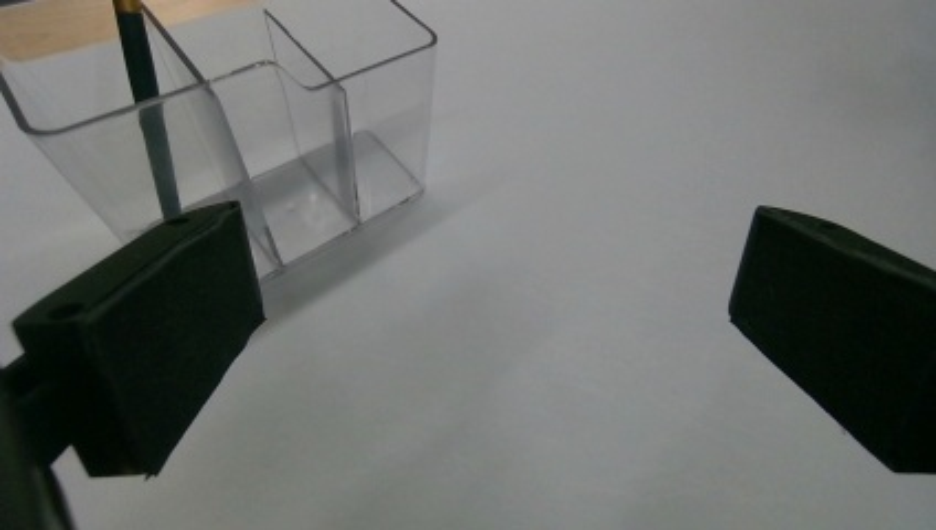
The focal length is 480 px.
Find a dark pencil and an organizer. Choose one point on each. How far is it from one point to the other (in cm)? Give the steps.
Dark pencil: at (137, 38), depth: about 15.4 cm
Organizer: at (290, 104), depth: about 15.4 cm
Gap in the image plane: about 5.4 cm
Depth gap = 15.4 - 15.4 = 0.0 cm
Distance = sqrt(gap in the image plane^2 + depth gap^2) = sqrt(5.4^2 + 0.0^2) = 5.4 cm
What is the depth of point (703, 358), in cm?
21.7
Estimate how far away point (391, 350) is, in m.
0.203
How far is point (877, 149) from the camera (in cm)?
31.5
